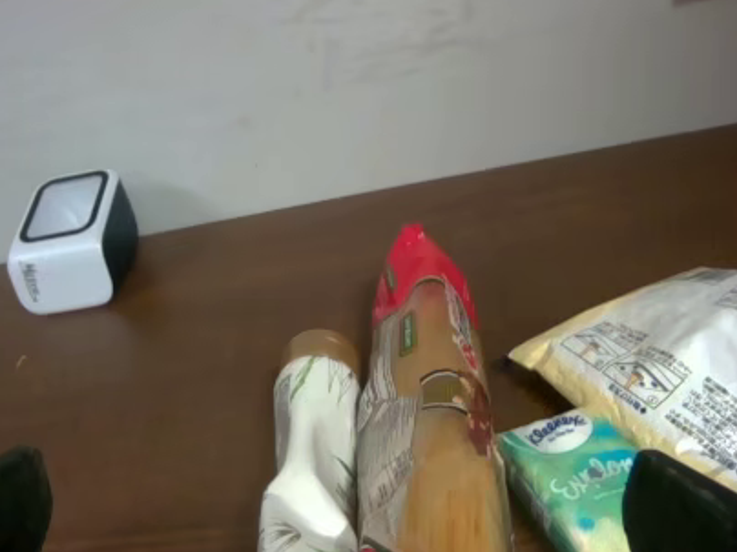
Q: gripper to the red-topped packet at <435, 511> move?? left right up down fwd back
Measure in metres.
A: The fingertips will meet the red-topped packet at <435, 511> after a gripper-frame move of 0.036 m right, 0.101 m down and 0.086 m forward.
